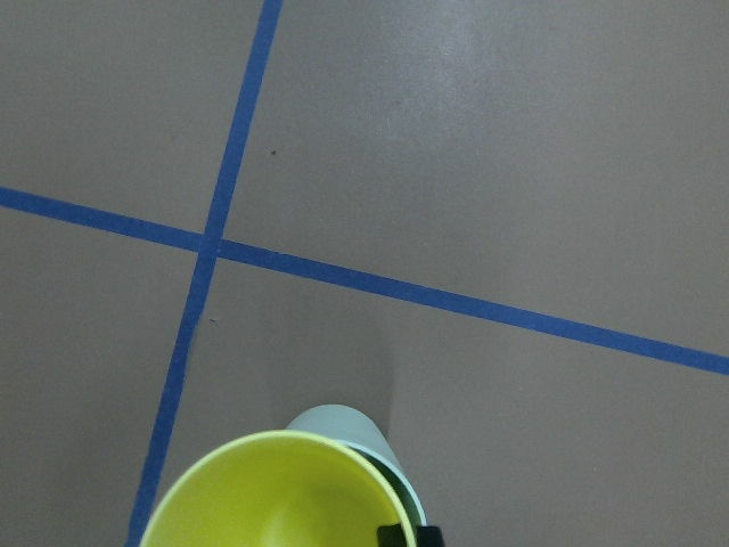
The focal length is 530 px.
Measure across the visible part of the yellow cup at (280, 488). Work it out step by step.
Real size ≈ 6.4 cm
Edges: (171, 488), (391, 488)
Apparent size = 391 - 171 = 220 px
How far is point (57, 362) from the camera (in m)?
0.275
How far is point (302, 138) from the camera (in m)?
0.287
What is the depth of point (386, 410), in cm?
28.6
